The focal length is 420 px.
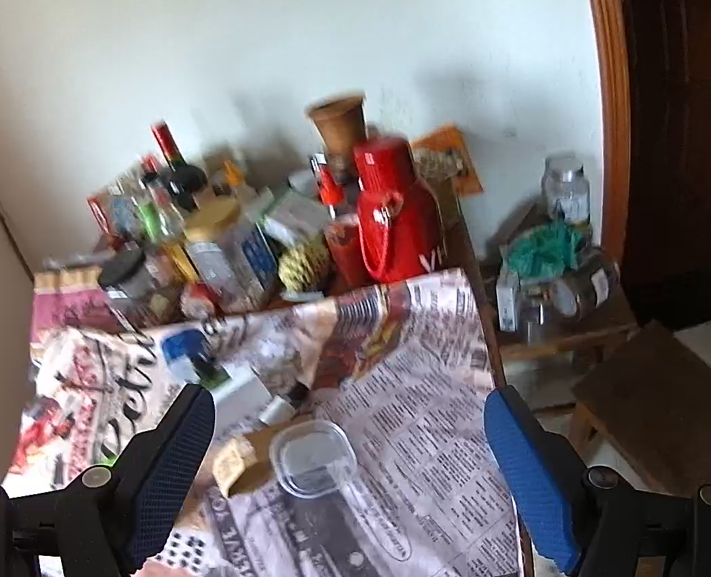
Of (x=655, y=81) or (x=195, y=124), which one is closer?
(x=195, y=124)

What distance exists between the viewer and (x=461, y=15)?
0.601 meters

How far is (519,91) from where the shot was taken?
0.683 meters

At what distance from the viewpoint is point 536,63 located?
642 millimetres

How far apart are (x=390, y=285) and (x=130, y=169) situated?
678 millimetres

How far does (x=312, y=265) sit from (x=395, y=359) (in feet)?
0.621

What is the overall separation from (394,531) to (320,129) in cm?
48.6

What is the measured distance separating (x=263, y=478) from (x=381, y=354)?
0.650 feet

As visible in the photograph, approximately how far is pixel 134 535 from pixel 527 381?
3.885ft

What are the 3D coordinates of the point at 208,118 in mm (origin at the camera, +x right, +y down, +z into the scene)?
(-292, -340, 752)

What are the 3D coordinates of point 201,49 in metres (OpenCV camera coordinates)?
(-0.288, -0.451, 0.657)

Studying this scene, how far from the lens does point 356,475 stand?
37.6 centimetres

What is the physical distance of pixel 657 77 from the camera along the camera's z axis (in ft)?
3.805

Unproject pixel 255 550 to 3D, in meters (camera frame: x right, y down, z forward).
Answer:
(-0.094, 0.251, 0.335)

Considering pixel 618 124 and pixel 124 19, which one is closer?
pixel 124 19

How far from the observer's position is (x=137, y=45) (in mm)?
641

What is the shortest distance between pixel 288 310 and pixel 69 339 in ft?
1.308

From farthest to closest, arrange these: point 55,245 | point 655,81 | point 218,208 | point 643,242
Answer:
point 643,242, point 655,81, point 55,245, point 218,208

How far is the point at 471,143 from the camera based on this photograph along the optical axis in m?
0.764

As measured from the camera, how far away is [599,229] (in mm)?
855

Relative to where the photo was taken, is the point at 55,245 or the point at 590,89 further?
the point at 55,245

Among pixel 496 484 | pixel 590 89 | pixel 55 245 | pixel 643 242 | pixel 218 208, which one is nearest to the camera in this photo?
pixel 496 484

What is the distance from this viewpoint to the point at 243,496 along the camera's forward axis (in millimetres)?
387
